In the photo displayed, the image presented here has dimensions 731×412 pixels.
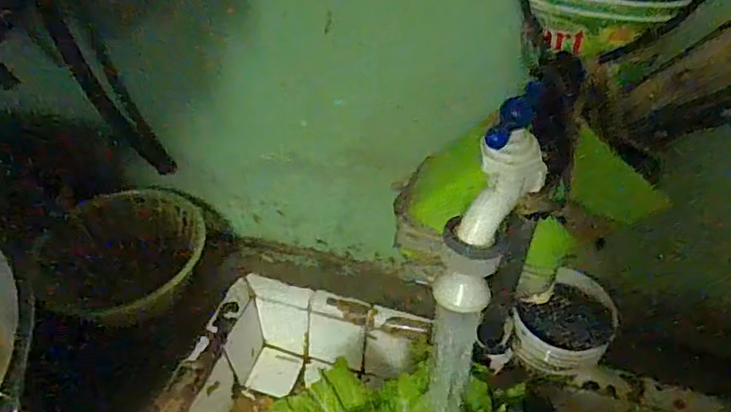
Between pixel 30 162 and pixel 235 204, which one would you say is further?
pixel 235 204

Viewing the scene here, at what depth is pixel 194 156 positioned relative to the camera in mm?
699

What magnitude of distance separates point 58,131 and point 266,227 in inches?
10.99

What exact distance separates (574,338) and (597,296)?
0.174ft

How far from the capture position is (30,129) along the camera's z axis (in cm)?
57.9

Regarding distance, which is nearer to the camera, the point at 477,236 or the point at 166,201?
the point at 477,236

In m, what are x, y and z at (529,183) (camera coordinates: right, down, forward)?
(0.105, -0.015, 0.337)

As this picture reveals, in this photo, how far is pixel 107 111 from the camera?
638mm

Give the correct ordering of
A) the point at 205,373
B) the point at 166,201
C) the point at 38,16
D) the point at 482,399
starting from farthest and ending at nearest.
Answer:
the point at 166,201 > the point at 205,373 > the point at 38,16 > the point at 482,399

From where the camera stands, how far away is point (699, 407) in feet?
1.955

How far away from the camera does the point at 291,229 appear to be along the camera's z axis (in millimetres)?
743

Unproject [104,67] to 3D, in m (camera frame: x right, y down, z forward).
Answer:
(-0.306, -0.162, 0.620)

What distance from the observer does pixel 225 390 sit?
693 millimetres

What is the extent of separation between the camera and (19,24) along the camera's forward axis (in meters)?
0.551

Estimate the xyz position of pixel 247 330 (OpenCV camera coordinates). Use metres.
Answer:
(-0.166, 0.176, 0.746)

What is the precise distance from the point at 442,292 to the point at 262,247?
457 mm

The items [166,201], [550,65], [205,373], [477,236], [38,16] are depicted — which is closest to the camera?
[477,236]

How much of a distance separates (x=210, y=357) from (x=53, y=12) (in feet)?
1.402

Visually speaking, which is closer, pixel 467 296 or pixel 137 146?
pixel 467 296

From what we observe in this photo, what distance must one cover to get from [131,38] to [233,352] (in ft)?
1.381

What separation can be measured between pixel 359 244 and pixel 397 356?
0.155 meters

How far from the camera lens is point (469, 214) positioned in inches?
12.71

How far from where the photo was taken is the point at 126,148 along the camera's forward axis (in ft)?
2.173
